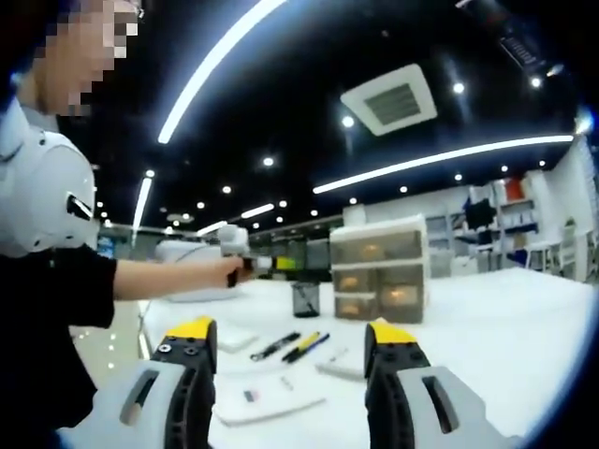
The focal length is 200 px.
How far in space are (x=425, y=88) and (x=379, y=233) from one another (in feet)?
6.719

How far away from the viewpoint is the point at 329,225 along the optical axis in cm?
576.9

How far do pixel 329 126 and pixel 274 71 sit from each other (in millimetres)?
1228

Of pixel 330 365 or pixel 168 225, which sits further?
pixel 168 225

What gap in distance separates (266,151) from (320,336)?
10.824 ft

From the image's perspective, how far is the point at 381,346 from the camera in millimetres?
76

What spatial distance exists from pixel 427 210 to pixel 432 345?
5485 millimetres

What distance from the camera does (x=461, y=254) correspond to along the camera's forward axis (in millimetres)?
3429

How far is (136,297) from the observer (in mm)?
320

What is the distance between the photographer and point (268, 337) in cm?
37.1

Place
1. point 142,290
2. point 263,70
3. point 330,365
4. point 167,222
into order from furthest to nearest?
point 167,222 > point 263,70 > point 142,290 > point 330,365

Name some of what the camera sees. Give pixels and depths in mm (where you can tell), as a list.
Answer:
- black mesh pen cup [305,299]
- pens [298,349]: 298 mm

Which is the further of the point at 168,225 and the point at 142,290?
the point at 168,225

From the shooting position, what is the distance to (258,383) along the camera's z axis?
18.1 cm

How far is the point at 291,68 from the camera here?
157.2cm

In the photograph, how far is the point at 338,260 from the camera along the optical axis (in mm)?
470

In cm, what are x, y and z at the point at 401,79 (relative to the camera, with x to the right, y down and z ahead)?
(103.8, -145.3, 126.5)

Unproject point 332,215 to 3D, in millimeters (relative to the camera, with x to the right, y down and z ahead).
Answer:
(1164, -471, 5826)
